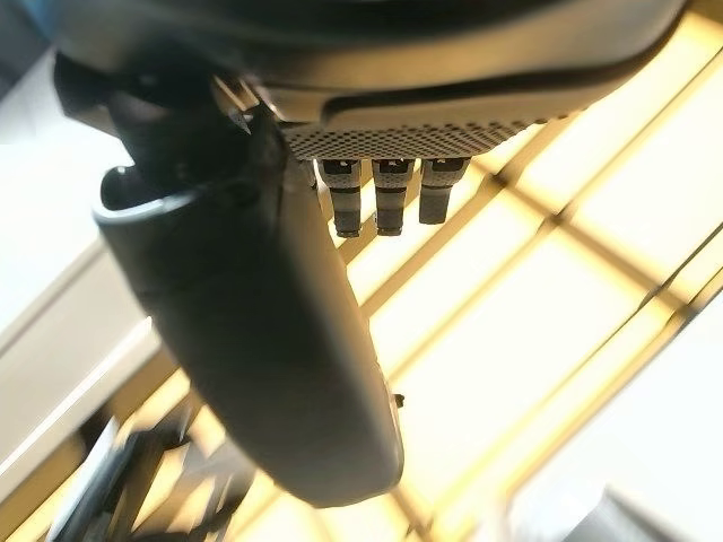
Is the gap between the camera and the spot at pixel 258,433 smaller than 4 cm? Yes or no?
No.

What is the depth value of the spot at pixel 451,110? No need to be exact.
~6 cm.

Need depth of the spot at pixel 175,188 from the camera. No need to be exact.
~5 cm.

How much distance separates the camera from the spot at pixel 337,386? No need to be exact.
~7 cm.

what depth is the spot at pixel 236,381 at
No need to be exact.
~6 cm.

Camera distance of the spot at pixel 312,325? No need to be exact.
~6 cm.

